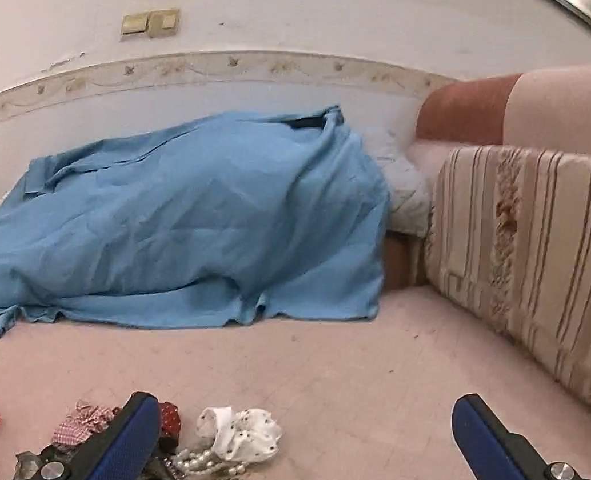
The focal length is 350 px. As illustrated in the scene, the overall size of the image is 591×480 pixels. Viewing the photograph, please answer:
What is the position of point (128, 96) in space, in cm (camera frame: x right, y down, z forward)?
(-46.6, -42.1, 85.5)

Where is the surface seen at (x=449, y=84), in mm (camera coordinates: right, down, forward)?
(457, -492, 925)

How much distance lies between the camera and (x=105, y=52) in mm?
809

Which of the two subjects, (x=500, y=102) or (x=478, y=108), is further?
(x=478, y=108)

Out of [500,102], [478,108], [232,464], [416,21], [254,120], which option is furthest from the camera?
[416,21]

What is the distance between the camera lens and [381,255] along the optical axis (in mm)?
690

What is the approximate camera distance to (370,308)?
2.085 ft

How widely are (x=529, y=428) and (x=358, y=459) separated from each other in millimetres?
224

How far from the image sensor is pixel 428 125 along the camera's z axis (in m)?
0.945

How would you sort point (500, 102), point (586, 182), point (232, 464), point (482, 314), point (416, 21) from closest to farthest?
point (232, 464)
point (586, 182)
point (482, 314)
point (500, 102)
point (416, 21)

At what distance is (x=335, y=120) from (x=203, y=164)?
37.1cm

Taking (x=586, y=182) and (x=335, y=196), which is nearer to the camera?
(x=586, y=182)

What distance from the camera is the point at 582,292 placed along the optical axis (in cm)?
33.9

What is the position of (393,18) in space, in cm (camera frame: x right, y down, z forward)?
(30.0, -73.0, 93.7)

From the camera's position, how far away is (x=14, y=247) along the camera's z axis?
0.591 metres

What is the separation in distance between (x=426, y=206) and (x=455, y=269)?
0.522ft

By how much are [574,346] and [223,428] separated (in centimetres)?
45.1

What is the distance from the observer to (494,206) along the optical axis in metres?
0.530

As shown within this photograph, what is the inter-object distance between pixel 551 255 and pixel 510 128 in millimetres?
331

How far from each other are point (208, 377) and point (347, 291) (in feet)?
1.057

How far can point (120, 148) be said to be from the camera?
0.852 metres

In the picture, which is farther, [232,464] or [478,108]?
[478,108]

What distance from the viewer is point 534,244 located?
43.8 cm
